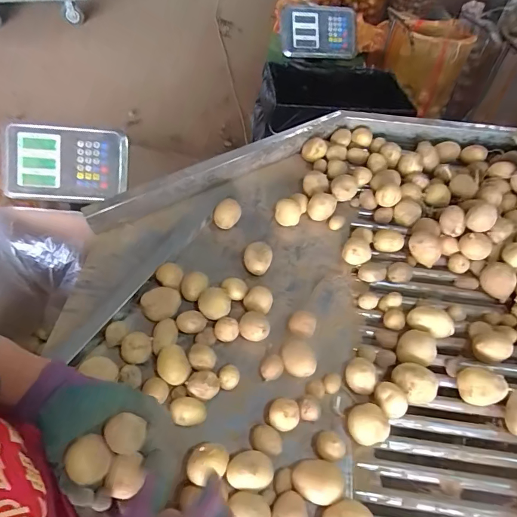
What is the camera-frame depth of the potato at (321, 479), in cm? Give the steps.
Edge pixels: (291, 482), (344, 482)
Actual size parallel to the image plane ≈ 6.2 cm
Size in pixels = 344 − 291 = 53 px
Focal length ≈ 400 px
Depth = focal length × actual size / size in pixels = 400 × 6.2 / 53 = 46.8 cm
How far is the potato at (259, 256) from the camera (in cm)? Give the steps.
Edge pixels: (257, 241), (257, 276)
Actual size parallel to the image plane ≈ 5.8 cm
Size in pixels = 276 − 241 = 35 px
Depth = focal length × actual size / size in pixels = 400 × 5.8 / 35 = 66.3 cm
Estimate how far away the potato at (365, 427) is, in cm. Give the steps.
Edge pixels: (346, 425), (390, 425)
Actual size parallel to the image plane ≈ 5.6 cm
Size in pixels = 390 − 346 = 44 px
Depth = focal length × actual size / size in pixels = 400 × 5.6 / 44 = 50.9 cm
